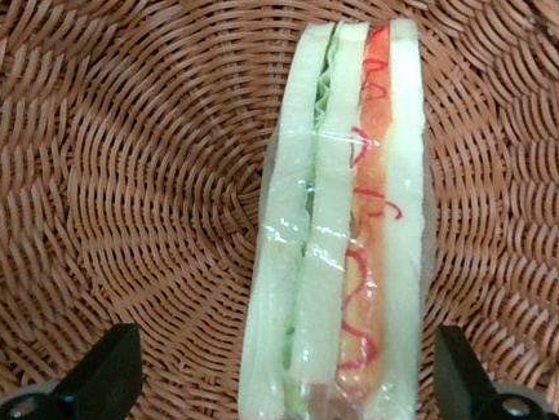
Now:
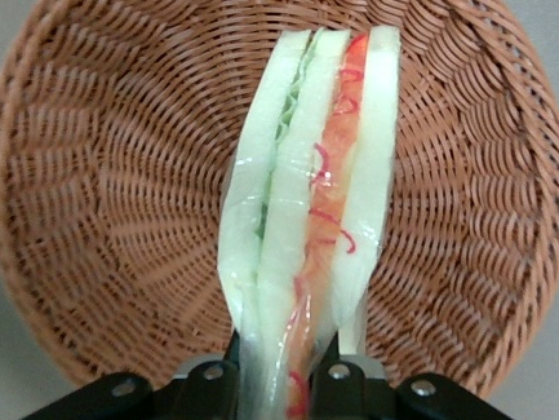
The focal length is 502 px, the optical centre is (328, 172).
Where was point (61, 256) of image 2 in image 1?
[19, 276]
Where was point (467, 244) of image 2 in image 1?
[505, 262]
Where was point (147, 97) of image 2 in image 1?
[126, 86]
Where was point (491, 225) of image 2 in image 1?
[536, 240]
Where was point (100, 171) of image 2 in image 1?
[68, 174]
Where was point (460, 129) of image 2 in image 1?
[499, 127]
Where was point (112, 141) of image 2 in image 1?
[84, 139]
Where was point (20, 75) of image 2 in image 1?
out of view
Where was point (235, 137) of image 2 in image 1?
[231, 135]
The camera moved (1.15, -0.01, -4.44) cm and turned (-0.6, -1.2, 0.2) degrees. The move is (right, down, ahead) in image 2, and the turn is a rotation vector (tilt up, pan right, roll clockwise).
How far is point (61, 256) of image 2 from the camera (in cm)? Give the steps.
Match in image 1: (19, 276)
Lens distortion: small
With the camera's turn undone = (19, 276) rotated by (0.6, 1.2, -0.2) degrees = (34, 270)
Disparity in x = 34 - 61 = -27 px
Pixels from centre = 34 - 328 = -294 px
Depth = (focal length * move right - pixels from centre * move ahead) / disparity = (502 * 1.15 - (-294) * (-4.44)) / (-27) = (577.3 - 1305.36) / (-27) = -728.06 / (-27) = 27.0 cm
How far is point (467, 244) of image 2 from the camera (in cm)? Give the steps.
Match in image 1: (505, 262)
Lens distortion: small
With the camera's turn undone = (505, 262) rotated by (0.6, 1.2, -0.2) degrees = (517, 257)
Disparity in x = 517 - 467 = 50 px
Pixels from centre = 517 - 328 = 189 px
Depth = (focal length * move right - pixels from centre * move ahead) / disparity = (502 * 1.15 - 189 * (-4.44)) / 50 = (577.3 - (-839.16)) / 50 = 1416.46 / 50 = 28.3 cm
